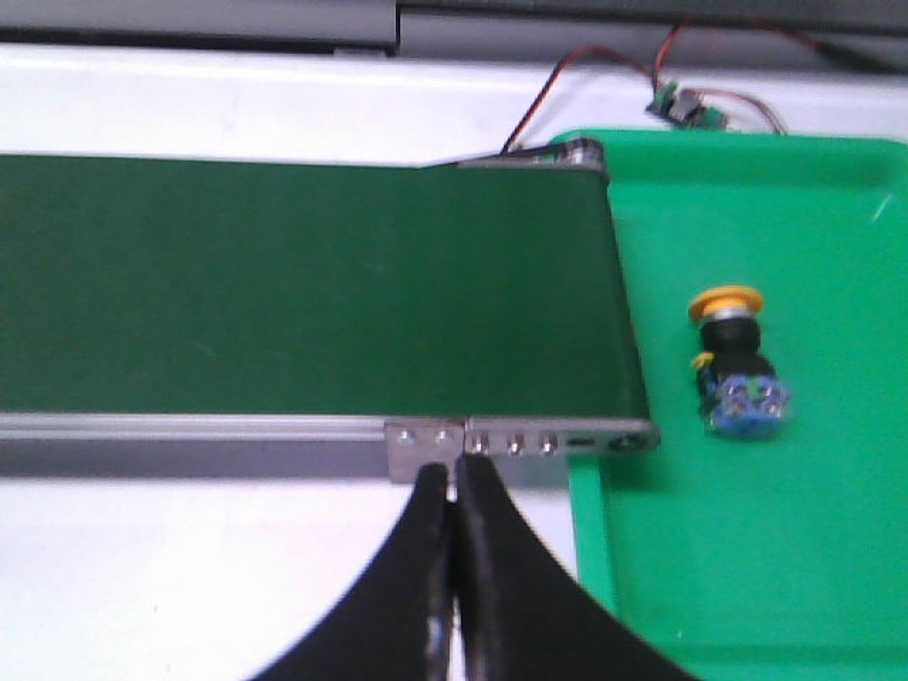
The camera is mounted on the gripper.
Please say whether the green tray located at column 795, row 568 lies to the right of the robot's hand. Reply YES or NO.
Answer:
YES
you need to point at the green tray located at column 795, row 568 - up or down in your camera picture?
Answer:
down
